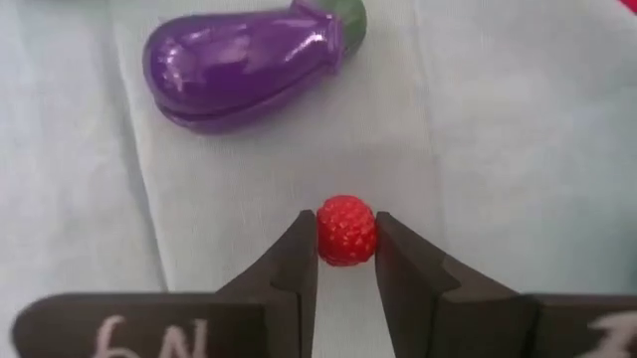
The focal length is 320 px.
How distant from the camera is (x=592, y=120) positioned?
0.419ft

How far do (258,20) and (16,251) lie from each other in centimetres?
12.4

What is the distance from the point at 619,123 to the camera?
0.128 meters

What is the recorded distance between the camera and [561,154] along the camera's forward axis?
0.421 feet

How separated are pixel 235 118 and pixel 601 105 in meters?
0.142

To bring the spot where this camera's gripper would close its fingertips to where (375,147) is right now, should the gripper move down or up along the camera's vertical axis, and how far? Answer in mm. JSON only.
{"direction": "up", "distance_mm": 30}

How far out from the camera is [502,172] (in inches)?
5.02

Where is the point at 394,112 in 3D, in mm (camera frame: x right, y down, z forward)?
(30, -25, 124)

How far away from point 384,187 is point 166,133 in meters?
0.085

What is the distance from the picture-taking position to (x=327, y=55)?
4.05 inches

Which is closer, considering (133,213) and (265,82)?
(265,82)

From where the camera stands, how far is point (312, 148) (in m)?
0.123

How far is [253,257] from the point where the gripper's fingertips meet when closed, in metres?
0.040

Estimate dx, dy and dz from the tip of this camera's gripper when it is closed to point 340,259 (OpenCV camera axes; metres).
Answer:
(-0.003, 0.007, -0.010)

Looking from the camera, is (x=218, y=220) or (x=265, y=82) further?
(x=218, y=220)

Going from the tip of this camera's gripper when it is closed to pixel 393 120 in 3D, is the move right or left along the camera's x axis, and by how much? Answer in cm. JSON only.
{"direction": "right", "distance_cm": 1.9}

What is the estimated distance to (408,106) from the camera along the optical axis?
0.407 ft

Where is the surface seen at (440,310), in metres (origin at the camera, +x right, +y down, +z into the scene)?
(0.023, 0.025, 0.061)

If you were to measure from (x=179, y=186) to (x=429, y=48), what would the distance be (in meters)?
0.109

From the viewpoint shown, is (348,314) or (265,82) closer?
(265,82)

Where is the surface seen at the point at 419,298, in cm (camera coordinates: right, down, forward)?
(2.2, 2.6, 7.0)

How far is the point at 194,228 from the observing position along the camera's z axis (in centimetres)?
12.3

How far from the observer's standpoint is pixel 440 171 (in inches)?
4.97

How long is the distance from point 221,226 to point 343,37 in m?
0.081

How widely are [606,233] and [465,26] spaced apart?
10.3 centimetres
